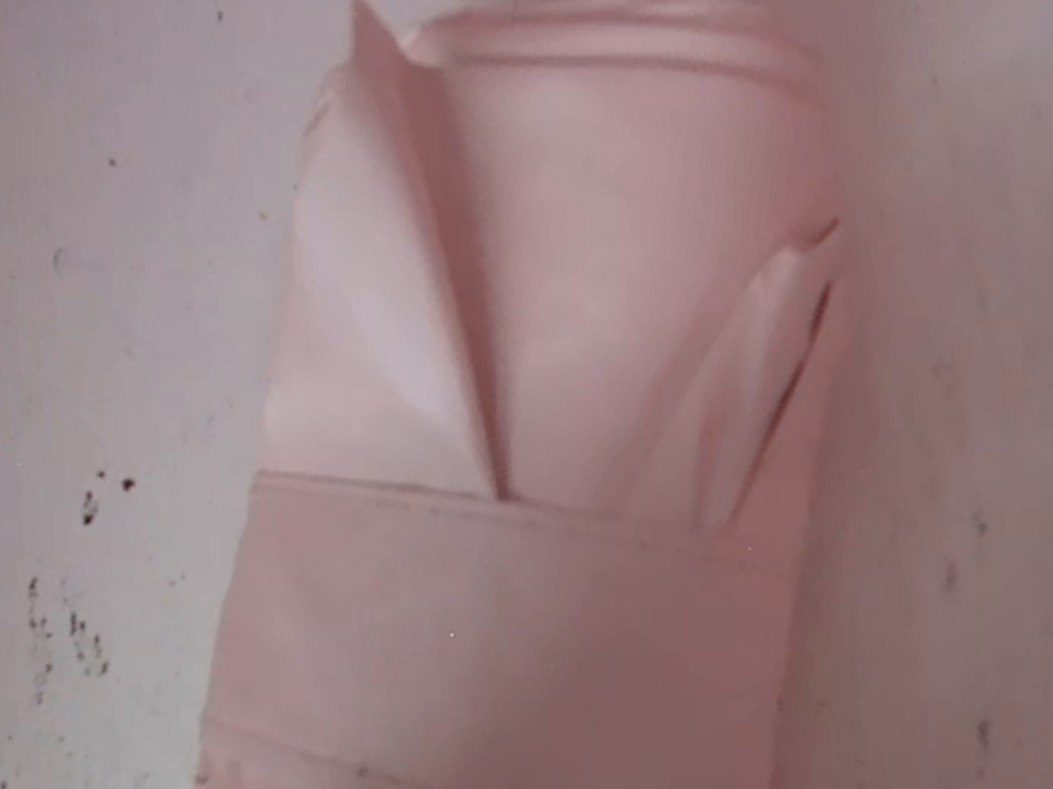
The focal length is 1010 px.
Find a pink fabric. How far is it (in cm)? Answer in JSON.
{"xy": [507, 616], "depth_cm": 10.1}
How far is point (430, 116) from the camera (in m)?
0.106
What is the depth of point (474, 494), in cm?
10.2
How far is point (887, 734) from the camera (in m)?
0.124
